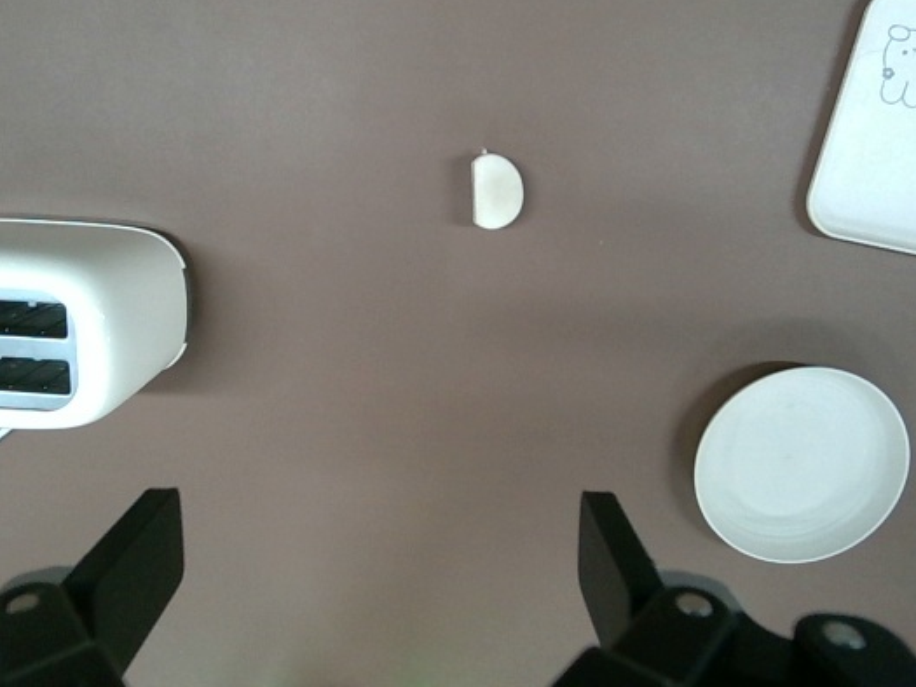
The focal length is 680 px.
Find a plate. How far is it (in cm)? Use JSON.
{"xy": [803, 455], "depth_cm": 64.2}
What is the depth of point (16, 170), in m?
0.603
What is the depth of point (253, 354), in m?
0.633
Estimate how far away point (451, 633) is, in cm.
68.7
